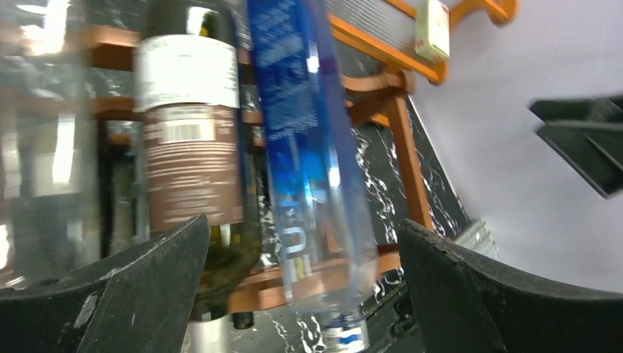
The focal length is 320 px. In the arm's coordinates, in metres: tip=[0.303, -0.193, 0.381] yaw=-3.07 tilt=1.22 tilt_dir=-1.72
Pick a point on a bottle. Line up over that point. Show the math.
Bottle: at (319, 200)
Spot straight below the gripper: (243, 233)
Offset right in the picture ≈ 0.054 m
Offset up in the picture ≈ 0.027 m
Picture right, in the arm's axes = (cos(yaw), sin(yaw)) = (cos(-3.07), sin(-3.07)) = (-0.997, -0.072)
Picture up, in the arm's axes = (-sin(yaw), cos(yaw)) = (0.072, -0.997)
Move = offset right × picture right + offset up × picture up = 0.054 × (-0.997, -0.072) + 0.027 × (0.072, -0.997) = (-0.052, -0.031) m
Goal = tip + move = (0.303, -0.193) + (-0.052, -0.031) = (0.251, -0.224) m
Distance to move = √((-0.052)² + (-0.031)²) = 0.061 m
Lined up before moving (within 0.02 m)? 0.061 ≥ 0.02, so no
